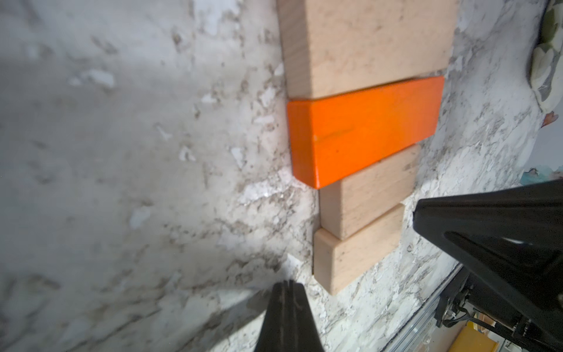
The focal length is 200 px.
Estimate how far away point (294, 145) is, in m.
0.07
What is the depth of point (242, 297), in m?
0.09
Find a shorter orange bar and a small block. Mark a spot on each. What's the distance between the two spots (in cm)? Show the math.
Shorter orange bar: at (349, 130), depth ≈ 7.3 cm
Small block: at (358, 198), depth ≈ 8.7 cm
Gap in the image plane ≈ 2.7 cm
Depth gap = 8.7 − 7.3 = 1.4 cm
Total distance = √(gap in the image plane² + depth gap²) = √(2.7² + 1.4²) = 3.0 cm
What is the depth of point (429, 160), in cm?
15.1
